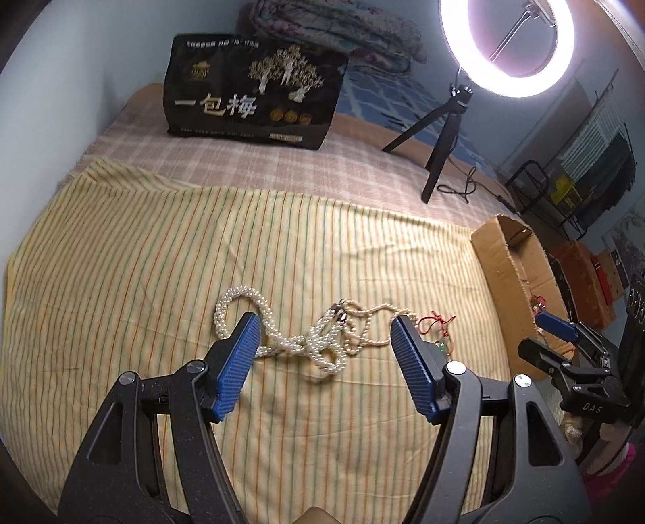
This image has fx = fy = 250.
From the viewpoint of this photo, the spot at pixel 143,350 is 0.145 metres away.
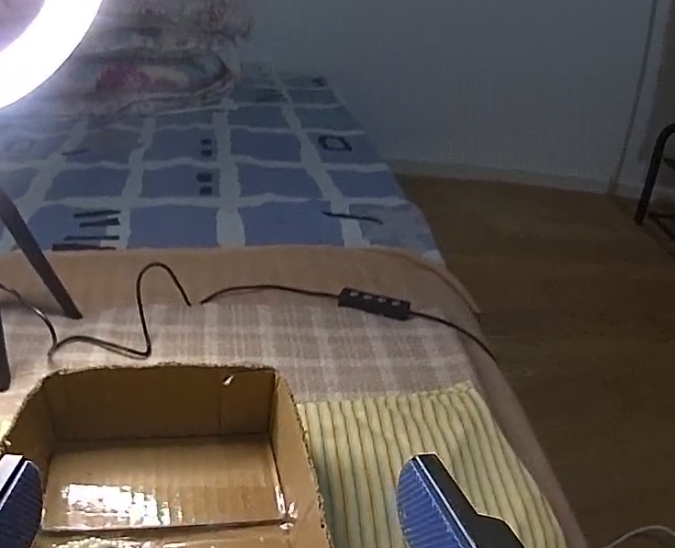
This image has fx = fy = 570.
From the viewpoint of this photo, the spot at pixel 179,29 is 1.008 metres away.
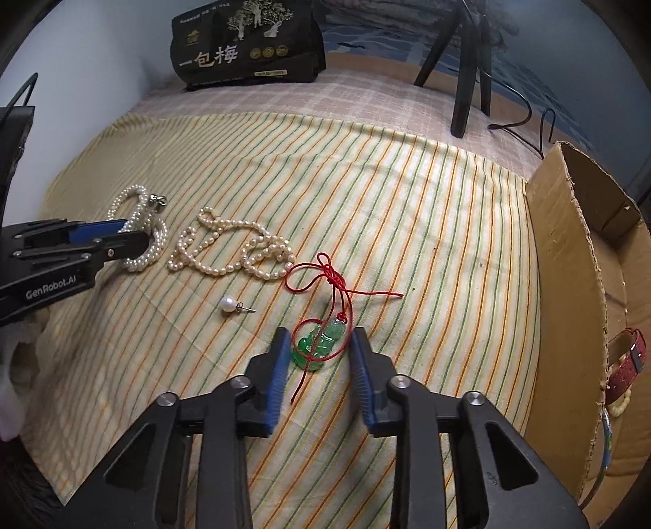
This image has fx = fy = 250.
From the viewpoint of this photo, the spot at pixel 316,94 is 0.236 metres away.
